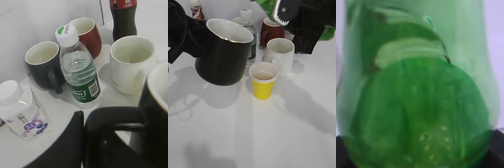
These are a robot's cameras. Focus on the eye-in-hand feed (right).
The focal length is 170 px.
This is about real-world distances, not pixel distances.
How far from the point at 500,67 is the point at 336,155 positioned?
36.1cm

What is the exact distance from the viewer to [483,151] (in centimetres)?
6.5

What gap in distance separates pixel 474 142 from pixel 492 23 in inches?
13.70

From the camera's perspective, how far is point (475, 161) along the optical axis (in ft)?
0.239

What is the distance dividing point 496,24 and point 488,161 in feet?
1.182

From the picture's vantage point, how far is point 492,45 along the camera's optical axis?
1.188ft

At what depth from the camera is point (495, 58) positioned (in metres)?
0.362

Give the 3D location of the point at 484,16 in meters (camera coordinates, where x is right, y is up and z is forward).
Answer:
(0.137, 0.144, 0.362)

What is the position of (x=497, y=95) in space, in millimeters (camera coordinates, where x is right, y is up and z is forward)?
(163, -25, 363)

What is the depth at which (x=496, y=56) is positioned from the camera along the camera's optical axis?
360 millimetres

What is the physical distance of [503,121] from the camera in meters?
0.363

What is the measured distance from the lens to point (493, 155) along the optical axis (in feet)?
0.201

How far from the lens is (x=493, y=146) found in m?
0.068

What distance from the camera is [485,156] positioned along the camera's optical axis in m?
0.062

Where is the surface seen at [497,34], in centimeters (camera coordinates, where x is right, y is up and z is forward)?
(16.2, 10.5, 35.7)
